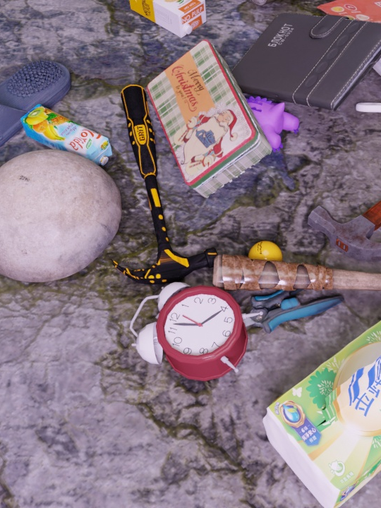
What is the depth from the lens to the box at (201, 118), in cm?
85.2
